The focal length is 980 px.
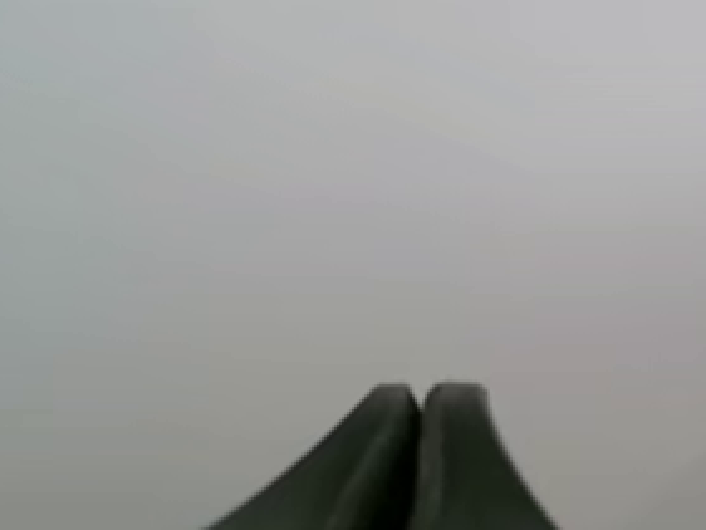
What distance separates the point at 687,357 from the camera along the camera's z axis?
1.900 ft

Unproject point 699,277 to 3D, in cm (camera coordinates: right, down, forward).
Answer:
(21.3, 0.9, 57.8)

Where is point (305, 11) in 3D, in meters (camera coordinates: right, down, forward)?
(-0.030, -0.163, 0.628)

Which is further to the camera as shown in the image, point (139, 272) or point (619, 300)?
point (139, 272)

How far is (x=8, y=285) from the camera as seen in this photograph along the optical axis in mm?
658

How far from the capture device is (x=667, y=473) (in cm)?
58.0

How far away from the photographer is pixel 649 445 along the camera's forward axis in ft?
1.91

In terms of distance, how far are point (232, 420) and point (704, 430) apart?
0.29 m

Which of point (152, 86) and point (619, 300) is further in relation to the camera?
point (152, 86)

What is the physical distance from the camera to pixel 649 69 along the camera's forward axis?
58.7 cm

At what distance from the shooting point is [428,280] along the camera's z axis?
2.001 feet

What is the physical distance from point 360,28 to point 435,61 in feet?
0.17

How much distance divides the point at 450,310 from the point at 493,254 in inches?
1.69

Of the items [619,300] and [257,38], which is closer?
[619,300]

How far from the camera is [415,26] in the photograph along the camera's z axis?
0.61m

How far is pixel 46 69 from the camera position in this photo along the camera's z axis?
0.66 m

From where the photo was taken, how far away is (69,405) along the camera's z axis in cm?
64.9

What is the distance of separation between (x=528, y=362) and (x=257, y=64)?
255 mm

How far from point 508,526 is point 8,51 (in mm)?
644

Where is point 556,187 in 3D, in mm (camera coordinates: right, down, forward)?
(126, -48, 596)

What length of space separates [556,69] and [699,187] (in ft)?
0.38
